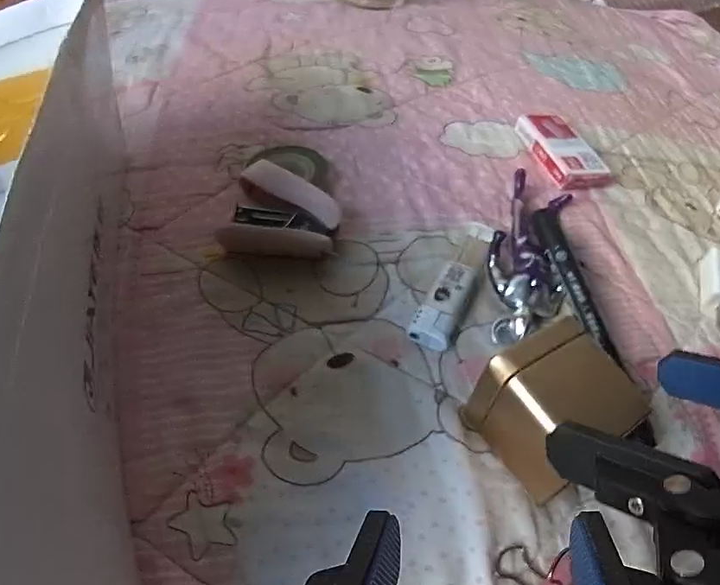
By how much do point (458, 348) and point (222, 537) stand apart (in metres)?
0.130

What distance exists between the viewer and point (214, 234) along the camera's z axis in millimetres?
275

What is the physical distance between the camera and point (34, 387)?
0.117 m

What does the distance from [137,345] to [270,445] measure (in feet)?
0.268

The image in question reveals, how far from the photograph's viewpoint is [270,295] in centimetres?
25.2

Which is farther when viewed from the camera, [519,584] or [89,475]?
[519,584]

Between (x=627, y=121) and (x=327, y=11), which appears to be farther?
(x=327, y=11)

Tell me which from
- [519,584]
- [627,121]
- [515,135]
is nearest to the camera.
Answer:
[519,584]

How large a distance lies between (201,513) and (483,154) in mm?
267

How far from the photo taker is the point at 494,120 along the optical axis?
14.29 inches

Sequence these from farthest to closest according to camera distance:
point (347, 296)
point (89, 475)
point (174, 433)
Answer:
point (347, 296), point (174, 433), point (89, 475)

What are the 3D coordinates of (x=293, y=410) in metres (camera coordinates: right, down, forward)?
(-0.028, 0.047, 0.214)

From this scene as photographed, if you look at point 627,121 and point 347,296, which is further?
point 627,121

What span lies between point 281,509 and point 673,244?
0.279 metres

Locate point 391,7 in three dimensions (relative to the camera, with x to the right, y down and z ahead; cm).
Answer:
(1.6, -29.1, 48.9)

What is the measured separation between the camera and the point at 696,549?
0.086m

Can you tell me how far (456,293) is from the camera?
0.246 m

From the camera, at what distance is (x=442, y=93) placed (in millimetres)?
381

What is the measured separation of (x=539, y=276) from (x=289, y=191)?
129 millimetres

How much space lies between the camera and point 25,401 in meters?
0.109

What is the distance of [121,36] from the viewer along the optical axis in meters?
0.436

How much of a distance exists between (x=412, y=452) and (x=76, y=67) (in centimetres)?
21.6

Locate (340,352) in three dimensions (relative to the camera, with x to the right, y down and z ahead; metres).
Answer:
(-0.009, 0.026, 0.234)
